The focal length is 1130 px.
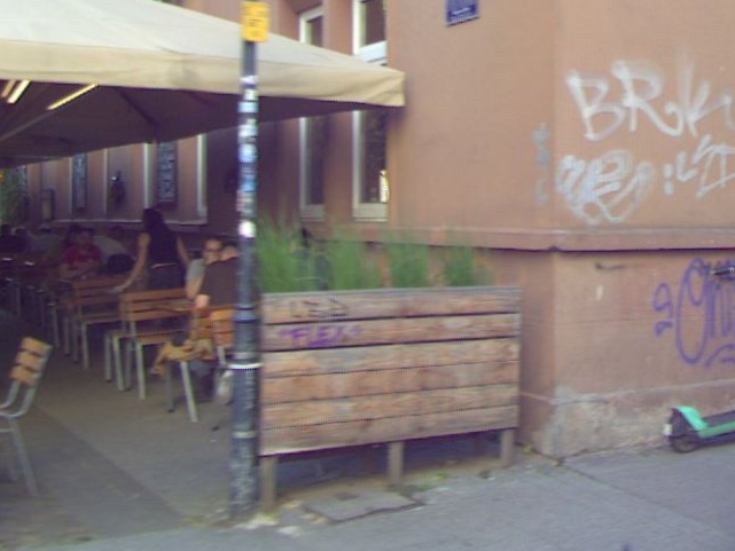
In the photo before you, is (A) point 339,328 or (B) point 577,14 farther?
(B) point 577,14

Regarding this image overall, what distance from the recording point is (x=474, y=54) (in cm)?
757

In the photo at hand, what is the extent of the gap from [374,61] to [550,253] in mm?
2275

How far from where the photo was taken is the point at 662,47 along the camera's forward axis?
23.4 ft

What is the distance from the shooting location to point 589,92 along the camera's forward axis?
690 cm

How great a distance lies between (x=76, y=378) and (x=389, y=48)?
14.0 ft

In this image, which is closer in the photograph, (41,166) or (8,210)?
(41,166)

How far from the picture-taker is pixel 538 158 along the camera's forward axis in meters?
6.92

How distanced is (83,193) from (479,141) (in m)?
12.7

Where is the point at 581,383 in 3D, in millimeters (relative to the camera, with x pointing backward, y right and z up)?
(-6952, 1336, -643)

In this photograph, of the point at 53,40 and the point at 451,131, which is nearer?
the point at 53,40

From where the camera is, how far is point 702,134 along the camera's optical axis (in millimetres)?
7305

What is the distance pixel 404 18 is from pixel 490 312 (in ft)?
8.96

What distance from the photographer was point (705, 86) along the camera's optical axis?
7298 mm

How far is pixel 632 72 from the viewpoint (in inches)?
279

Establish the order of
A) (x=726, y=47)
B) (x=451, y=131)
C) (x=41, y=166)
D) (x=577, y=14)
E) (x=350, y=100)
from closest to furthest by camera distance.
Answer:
(x=577, y=14) → (x=726, y=47) → (x=451, y=131) → (x=350, y=100) → (x=41, y=166)

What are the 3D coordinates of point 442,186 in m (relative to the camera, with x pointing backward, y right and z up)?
(-7.99, 0.54, 0.61)

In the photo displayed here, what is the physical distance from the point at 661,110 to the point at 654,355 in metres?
1.55

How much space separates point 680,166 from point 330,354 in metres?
2.71

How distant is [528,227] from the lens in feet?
22.7

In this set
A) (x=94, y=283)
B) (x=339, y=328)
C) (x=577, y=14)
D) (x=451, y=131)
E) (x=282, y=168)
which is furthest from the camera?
(x=94, y=283)

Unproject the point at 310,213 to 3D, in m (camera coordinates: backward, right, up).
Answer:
(-10.58, -0.51, 0.56)

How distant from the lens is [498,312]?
21.9 feet
